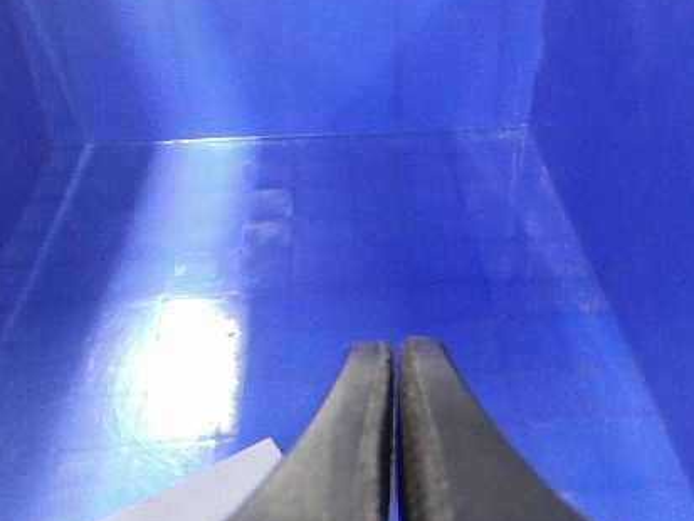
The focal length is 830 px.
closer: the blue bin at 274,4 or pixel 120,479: pixel 120,479
